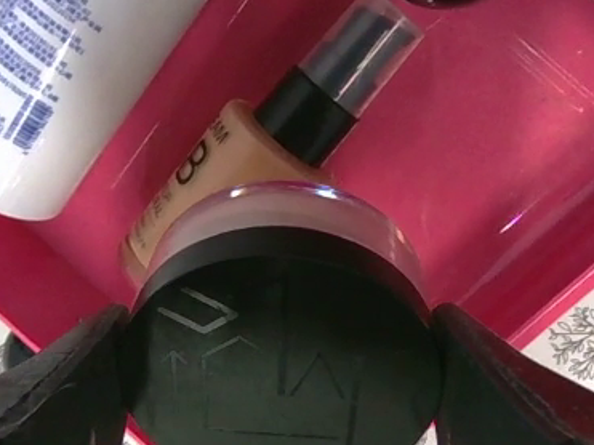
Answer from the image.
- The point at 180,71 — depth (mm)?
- 202 mm
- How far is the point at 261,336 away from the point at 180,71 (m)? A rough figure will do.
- 0.10 m
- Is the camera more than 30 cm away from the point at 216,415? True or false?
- false
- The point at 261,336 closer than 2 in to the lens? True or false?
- false
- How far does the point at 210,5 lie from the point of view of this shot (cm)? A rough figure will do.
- 20 cm
